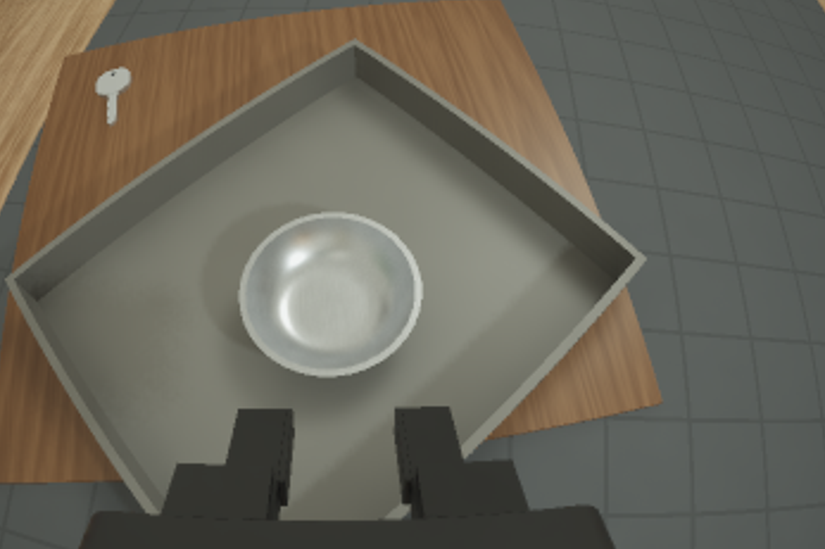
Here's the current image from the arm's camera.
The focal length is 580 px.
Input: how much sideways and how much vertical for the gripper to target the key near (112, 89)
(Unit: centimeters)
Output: 15.7 cm left / 7.0 cm up
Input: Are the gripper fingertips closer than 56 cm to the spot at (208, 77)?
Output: yes
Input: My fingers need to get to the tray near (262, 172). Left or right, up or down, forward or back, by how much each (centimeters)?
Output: 4.5 cm left / 2.3 cm up / 19.0 cm forward
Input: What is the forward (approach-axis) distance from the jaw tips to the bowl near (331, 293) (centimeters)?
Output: 12.3 cm
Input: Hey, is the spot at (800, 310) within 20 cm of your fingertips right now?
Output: no
